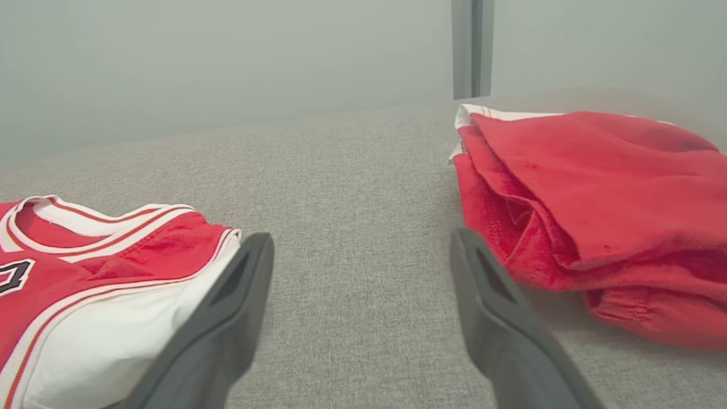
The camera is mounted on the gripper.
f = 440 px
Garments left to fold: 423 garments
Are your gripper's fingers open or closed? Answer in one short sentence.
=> My gripper's fingers are open.
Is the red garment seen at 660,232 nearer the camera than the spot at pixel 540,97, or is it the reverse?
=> The red garment seen at 660,232.
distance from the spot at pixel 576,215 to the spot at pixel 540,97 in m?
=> 0.299m.
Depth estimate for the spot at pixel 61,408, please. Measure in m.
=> 0.184m.
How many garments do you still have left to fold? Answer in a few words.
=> 423 garments
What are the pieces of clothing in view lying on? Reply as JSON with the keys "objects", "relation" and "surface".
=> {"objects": "clothing", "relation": "on", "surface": "grey fabric surface"}
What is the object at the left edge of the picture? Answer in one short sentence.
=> It is a red and white sleeveless sports jersey.
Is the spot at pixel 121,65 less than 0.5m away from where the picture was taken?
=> No.
